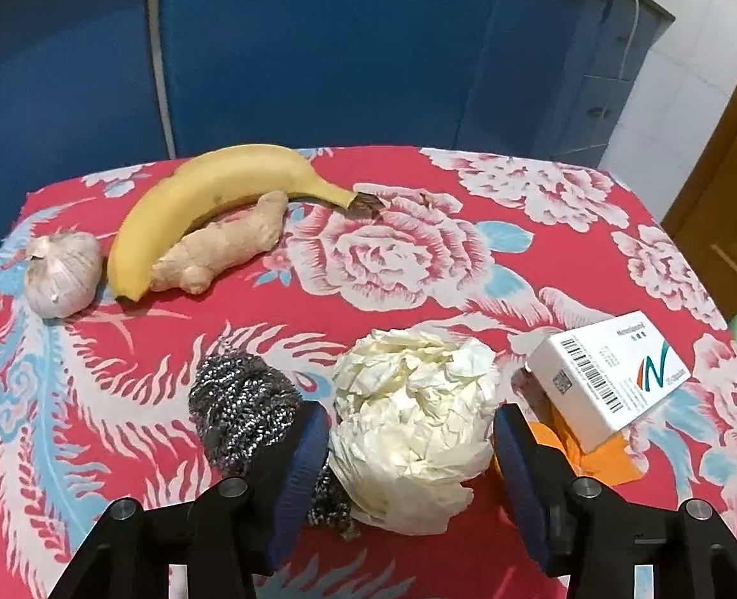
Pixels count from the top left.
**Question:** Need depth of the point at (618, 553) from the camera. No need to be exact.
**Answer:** The depth is 49 mm.

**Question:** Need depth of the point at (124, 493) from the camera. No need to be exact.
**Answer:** The depth is 124 mm.

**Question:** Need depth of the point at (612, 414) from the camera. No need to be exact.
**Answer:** The depth is 122 mm.

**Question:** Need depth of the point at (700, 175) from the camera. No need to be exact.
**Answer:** The depth is 802 mm.

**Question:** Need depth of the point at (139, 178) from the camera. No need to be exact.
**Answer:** The depth is 260 mm.

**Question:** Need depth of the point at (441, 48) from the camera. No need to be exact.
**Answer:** The depth is 479 mm.

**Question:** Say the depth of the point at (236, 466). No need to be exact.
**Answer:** Close to 107 mm.

